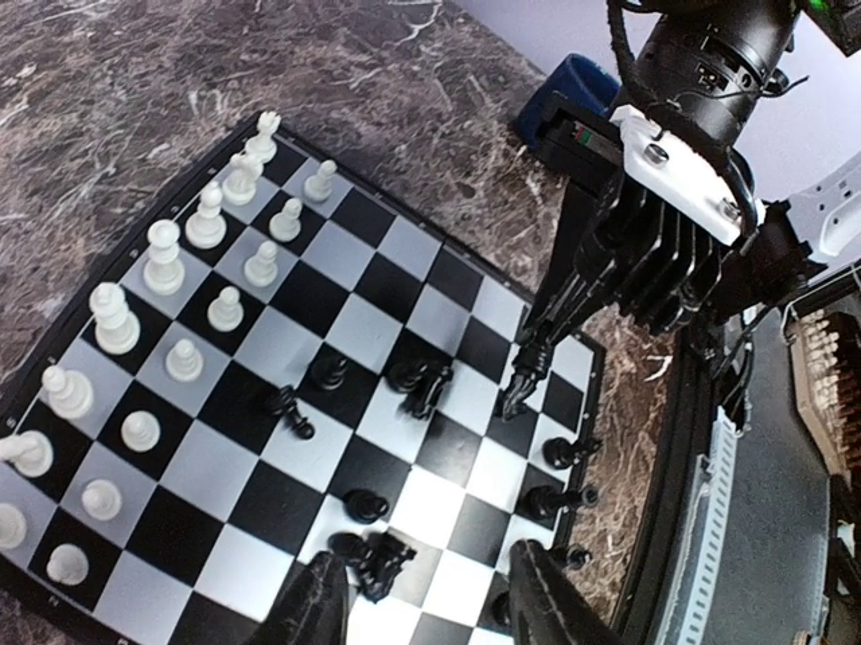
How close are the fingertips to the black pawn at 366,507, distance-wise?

9.7 cm

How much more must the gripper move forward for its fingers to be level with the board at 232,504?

6.0 cm

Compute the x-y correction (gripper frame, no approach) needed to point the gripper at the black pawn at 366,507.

left 2.5 cm, down 5.8 cm

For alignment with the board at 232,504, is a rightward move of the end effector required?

no

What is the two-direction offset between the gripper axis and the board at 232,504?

left 7.9 cm, down 4.8 cm

